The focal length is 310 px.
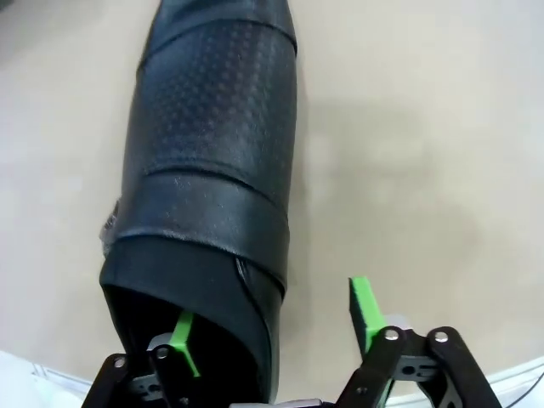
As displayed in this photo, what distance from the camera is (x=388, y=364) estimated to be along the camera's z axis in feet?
0.272

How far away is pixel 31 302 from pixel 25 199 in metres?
0.102

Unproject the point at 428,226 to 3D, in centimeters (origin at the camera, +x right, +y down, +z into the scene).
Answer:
(9.2, 1.1, 17.0)

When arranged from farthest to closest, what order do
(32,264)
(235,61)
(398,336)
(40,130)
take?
(32,264)
(40,130)
(235,61)
(398,336)

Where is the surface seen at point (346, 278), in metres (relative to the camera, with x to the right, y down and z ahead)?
(0.044, 0.042, 0.181)

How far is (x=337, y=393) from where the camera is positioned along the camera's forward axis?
0.202 m

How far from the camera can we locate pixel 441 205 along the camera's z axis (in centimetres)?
16.6

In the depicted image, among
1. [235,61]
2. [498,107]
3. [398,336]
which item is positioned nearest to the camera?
[398,336]

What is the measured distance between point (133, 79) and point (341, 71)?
12.5cm

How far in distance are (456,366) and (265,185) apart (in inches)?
3.62

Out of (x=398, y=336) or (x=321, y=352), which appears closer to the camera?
(x=398, y=336)

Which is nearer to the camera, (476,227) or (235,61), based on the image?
(235,61)

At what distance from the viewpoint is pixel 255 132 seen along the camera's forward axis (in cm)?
11.7

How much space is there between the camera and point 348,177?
16.9 centimetres

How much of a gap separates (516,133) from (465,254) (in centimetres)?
8.7

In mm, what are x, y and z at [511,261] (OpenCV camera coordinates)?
(165, 37, 169)

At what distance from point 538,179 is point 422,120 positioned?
10.1cm

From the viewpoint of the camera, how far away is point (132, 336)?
0.357 feet

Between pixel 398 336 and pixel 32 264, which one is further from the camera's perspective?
pixel 32 264

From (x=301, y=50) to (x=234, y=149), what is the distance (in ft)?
0.276

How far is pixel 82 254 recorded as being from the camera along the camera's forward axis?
0.645 feet

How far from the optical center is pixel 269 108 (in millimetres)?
123

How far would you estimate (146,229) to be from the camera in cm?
9.5
